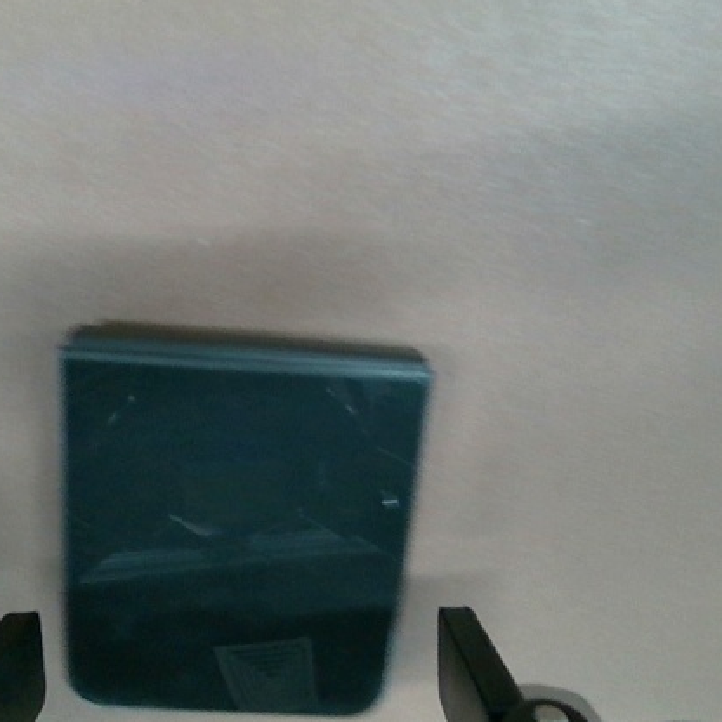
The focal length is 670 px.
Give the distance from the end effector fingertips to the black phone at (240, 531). around 0.040 metres
